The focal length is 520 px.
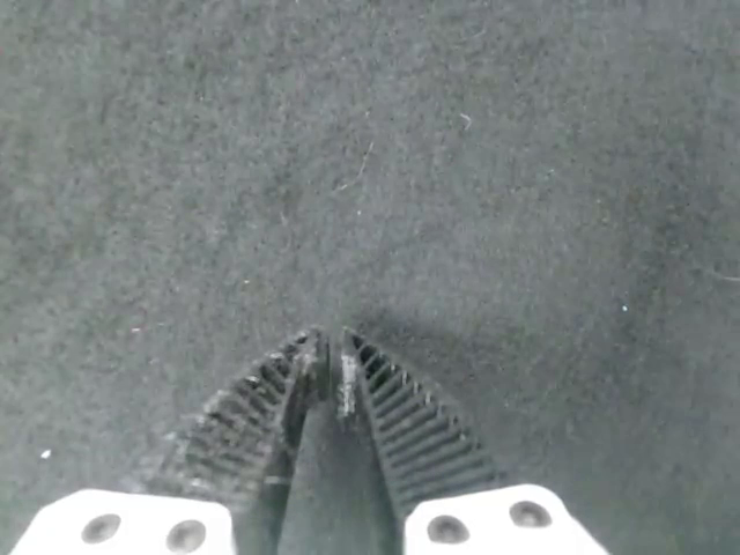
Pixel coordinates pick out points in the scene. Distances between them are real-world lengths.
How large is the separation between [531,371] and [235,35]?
0.118 m

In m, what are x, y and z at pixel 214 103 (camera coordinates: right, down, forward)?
(-0.039, -0.044, 0.137)

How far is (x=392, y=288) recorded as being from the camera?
0.138 meters

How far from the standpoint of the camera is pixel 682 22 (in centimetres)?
15.0

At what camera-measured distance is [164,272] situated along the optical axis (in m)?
0.133

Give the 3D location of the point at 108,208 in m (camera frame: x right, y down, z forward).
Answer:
(-0.064, -0.016, 0.133)

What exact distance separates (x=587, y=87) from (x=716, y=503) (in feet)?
0.393

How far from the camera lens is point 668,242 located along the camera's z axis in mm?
146

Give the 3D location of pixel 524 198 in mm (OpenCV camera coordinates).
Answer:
(44, -20, 143)

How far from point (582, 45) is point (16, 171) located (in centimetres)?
15.3

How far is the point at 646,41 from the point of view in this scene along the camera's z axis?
14.9 cm

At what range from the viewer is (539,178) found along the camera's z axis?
0.143 meters

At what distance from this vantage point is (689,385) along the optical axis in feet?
0.473

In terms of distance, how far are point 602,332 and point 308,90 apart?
102 millimetres

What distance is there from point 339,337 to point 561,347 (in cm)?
6.0

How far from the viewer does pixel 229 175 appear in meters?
0.136

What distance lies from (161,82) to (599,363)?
0.450 ft

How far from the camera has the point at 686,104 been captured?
14.9 cm
